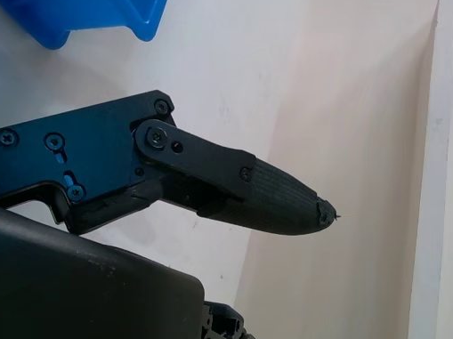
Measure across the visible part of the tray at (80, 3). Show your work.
Actual size: about 8.0 cm
Edge pixels: (7, 12), (162, 12)
Apparent size = 162 - 7 = 155 px
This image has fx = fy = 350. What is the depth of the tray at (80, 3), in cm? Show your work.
Depth = focal length * actual size / apparent size = 350 * 8.0 / 155 = 18.1 cm
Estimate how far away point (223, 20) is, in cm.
40.6
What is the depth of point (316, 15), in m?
0.787
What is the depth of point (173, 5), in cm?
31.7
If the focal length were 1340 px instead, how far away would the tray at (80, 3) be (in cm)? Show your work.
Depth = focal length * actual size / apparent size = 1340 * 8.0 / 155 = 69.2 cm
